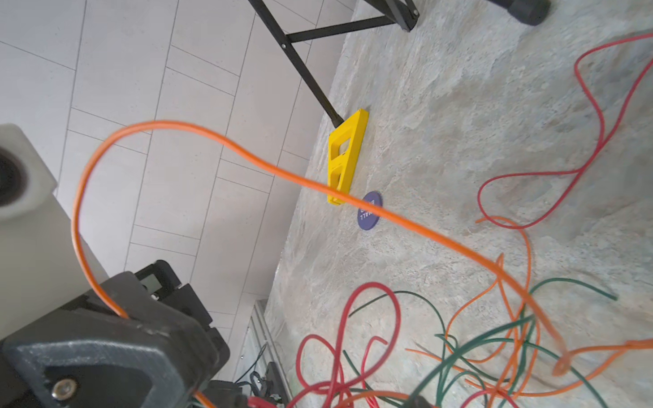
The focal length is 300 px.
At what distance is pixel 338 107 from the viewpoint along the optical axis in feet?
1.92

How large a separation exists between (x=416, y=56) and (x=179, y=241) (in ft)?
1.91

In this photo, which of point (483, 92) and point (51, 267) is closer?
point (51, 267)

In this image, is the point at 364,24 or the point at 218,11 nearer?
the point at 364,24

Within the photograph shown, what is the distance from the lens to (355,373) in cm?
34.4

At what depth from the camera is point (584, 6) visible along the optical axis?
0.751 feet

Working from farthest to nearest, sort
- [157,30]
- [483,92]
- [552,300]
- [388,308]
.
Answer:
[157,30] > [388,308] > [483,92] > [552,300]

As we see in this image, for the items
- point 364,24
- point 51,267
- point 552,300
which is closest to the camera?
point 51,267

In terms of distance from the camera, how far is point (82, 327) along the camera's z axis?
99 millimetres

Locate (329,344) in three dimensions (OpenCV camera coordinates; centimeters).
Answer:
(0.4, 18.6, 40.9)

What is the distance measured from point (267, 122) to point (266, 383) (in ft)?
1.66

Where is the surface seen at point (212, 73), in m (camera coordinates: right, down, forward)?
(-0.233, -0.245, 0.641)

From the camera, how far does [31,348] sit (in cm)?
10.0

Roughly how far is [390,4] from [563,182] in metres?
0.26

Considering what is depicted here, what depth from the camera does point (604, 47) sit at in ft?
0.69

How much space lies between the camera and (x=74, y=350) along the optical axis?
94 millimetres

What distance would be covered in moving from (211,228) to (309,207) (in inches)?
10.00

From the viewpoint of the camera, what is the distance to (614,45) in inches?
8.06

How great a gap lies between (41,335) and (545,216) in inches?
10.92

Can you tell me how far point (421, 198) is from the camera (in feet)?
1.07

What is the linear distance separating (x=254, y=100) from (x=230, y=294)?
0.43 metres

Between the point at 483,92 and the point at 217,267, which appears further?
the point at 217,267

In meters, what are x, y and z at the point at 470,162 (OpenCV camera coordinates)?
(0.131, -0.033, 0.280)
